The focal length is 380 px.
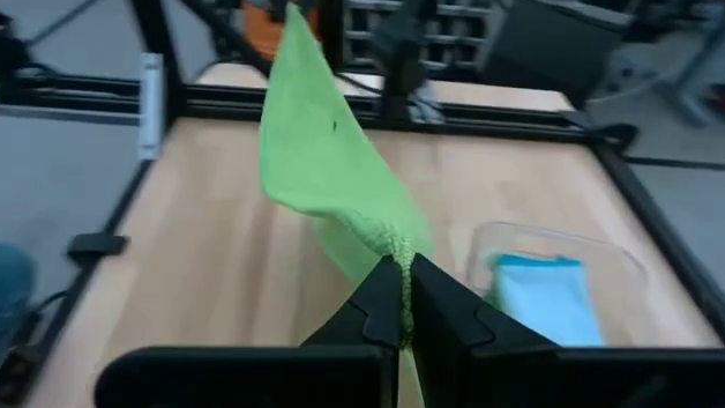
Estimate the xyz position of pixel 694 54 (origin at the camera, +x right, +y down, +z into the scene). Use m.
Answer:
(2.323, -1.043, 2.590)

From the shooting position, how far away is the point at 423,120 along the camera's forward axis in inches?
25.20

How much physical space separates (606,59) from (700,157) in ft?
3.469

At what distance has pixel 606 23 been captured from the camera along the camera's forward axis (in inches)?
67.31

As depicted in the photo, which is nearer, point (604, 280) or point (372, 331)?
point (372, 331)

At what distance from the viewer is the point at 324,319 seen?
1.320 ft

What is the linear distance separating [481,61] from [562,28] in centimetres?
41.9

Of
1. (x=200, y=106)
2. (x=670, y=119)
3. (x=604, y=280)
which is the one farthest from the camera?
(x=670, y=119)

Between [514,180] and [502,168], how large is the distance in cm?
3.0

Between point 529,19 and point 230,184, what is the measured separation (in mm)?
1877

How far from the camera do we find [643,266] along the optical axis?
0.498 m

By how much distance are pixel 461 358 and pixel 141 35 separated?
60.5 centimetres

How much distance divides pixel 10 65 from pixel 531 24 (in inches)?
78.57

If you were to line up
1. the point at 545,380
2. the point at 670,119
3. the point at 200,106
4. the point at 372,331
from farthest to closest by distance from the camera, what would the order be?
the point at 670,119, the point at 200,106, the point at 372,331, the point at 545,380

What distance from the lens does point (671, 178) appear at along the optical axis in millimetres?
2083

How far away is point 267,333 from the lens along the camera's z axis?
1.262ft

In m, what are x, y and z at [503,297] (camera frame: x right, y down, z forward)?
(0.135, 0.089, 0.356)

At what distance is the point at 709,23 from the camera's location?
97.96 inches

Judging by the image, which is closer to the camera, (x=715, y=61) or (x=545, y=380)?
(x=545, y=380)

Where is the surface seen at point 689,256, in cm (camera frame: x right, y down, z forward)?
(44.3, 7.0, 49.9)

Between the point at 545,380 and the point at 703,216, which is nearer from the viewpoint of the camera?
the point at 545,380

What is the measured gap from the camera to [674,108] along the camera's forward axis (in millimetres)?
2617

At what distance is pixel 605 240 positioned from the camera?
524 millimetres
